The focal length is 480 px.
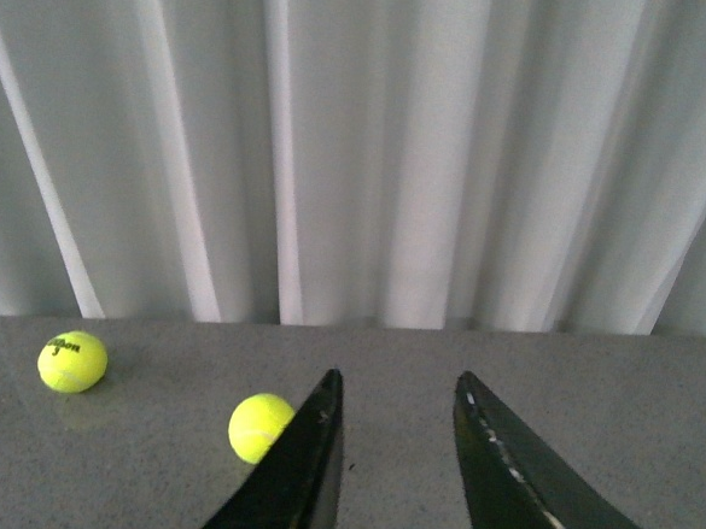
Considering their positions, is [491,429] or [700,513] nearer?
[491,429]

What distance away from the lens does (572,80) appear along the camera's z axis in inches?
20.40

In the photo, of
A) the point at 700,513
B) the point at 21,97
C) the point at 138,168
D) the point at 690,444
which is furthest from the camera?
the point at 138,168

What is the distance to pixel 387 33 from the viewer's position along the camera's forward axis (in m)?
0.514

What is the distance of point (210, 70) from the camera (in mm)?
509

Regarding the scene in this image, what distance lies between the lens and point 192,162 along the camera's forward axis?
540mm

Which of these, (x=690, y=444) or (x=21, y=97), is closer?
(x=21, y=97)

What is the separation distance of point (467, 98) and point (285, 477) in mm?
508

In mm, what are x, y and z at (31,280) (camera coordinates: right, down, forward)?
(-456, 22, 675)

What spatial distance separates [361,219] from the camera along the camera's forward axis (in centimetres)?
63.4

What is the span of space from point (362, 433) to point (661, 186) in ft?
1.549

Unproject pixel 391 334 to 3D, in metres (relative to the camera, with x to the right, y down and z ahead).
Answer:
(0.054, 0.098, 0.671)

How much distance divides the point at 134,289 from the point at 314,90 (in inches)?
15.28

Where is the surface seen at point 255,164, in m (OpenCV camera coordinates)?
(-0.121, -0.123, 0.595)

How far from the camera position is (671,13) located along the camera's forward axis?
50.3 cm

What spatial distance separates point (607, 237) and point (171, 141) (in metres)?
0.576

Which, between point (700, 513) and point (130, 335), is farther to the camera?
point (130, 335)

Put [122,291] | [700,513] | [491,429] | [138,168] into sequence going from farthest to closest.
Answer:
[122,291]
[138,168]
[700,513]
[491,429]

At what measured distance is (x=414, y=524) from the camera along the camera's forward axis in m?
0.430

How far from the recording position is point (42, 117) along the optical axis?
1.673 ft

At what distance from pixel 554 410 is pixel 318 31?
49.3cm

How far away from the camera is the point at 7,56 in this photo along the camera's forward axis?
1.545 ft

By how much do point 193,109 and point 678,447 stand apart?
644 mm
